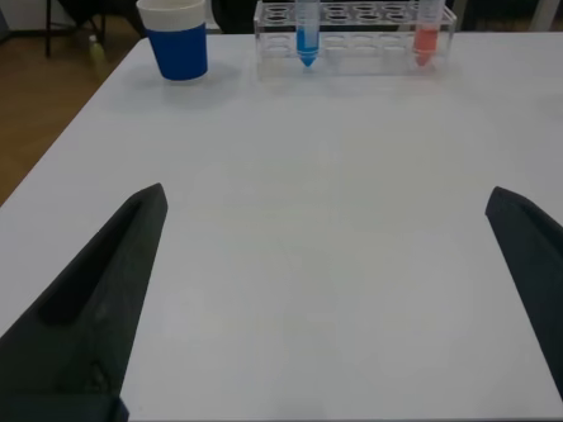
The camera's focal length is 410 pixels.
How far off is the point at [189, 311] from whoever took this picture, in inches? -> 10 in.
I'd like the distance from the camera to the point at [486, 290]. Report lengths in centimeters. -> Around 27 cm.
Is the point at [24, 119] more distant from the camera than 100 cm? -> yes
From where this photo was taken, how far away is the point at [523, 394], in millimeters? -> Maybe 217 mm.
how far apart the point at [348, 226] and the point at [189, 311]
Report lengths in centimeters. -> Around 13 cm.
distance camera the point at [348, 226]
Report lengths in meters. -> I'd say 0.32 m.
